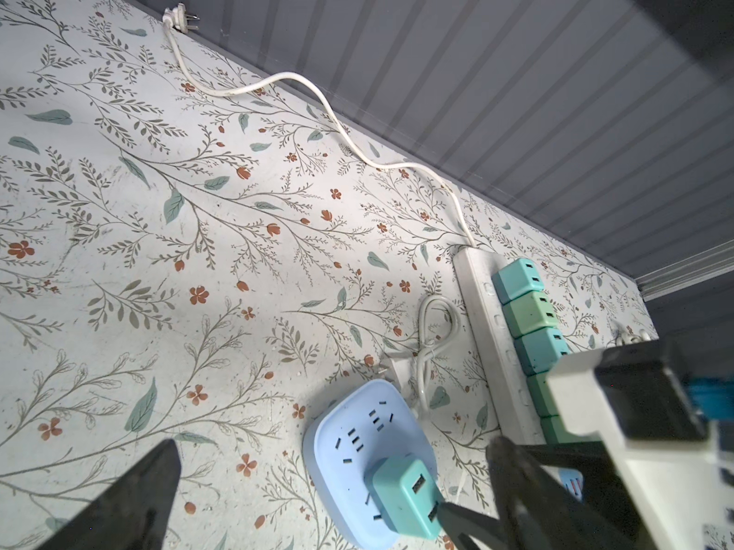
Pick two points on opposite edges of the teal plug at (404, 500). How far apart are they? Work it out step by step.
Real span: about 4.3 cm
Edge pixels: (382, 512), (436, 485)
Apparent span = sqrt((436 - 382)^2 + (512 - 485)^2) = 60 px
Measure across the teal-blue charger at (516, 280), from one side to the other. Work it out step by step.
Real span: about 4.0 cm
Edge pixels: (510, 263), (522, 295)
Apparent span = sqrt((522 - 510)^2 + (295 - 263)^2) = 34 px
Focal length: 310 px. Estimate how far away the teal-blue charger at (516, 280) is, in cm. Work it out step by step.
Distance = focal length * real span / apparent span = 310 * 4.0 / 34 = 36.5 cm
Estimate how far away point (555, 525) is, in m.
0.068
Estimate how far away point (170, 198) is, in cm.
30.5
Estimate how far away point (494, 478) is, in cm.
9.2
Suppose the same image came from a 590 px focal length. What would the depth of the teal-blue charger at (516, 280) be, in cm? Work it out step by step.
Distance = focal length * real span / apparent span = 590 * 4.0 / 34 = 69.4 cm
